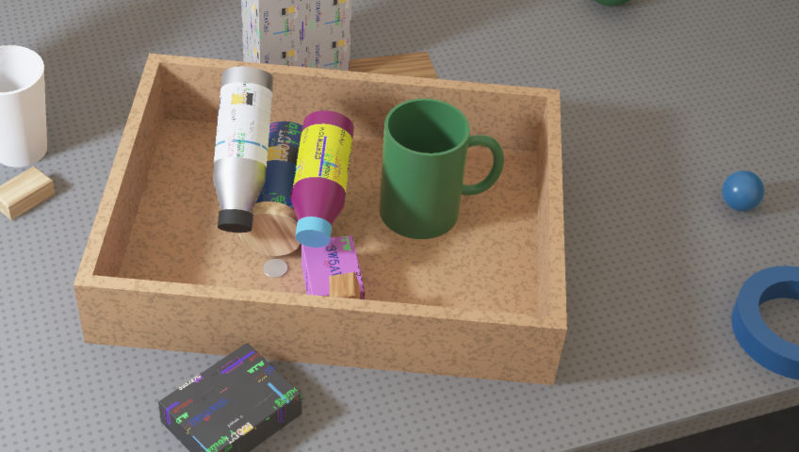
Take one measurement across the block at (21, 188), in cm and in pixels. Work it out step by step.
Physical size ≈ 3.2 cm
Edge pixels: (15, 177), (33, 206)
Apparent size = √((33 − 15)² + (206 − 177)²) = 34 px
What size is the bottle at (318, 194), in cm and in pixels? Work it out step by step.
Physical size ≈ 12.6 cm
Edge pixels: (311, 247), (331, 111)
Apparent size = √((331 − 311)² + (247 − 111)²) = 137 px
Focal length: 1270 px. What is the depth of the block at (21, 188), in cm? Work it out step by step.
Distance from the camera = focal length × physical size ÷ apparent size = 1270 × 3.2 ÷ 34 = 119.5 cm
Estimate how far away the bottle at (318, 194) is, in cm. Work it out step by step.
Distance from the camera = focal length × physical size ÷ apparent size = 1270 × 12.6 ÷ 137 = 116.8 cm
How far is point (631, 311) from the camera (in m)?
1.139
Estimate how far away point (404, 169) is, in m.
1.122
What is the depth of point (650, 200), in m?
1.239
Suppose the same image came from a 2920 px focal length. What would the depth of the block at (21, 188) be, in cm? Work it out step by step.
Distance from the camera = focal length × physical size ÷ apparent size = 2920 × 3.2 ÷ 34 = 274.8 cm
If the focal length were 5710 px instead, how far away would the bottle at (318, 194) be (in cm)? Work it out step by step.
Distance from the camera = focal length × physical size ÷ apparent size = 5710 × 12.6 ÷ 137 = 525.2 cm
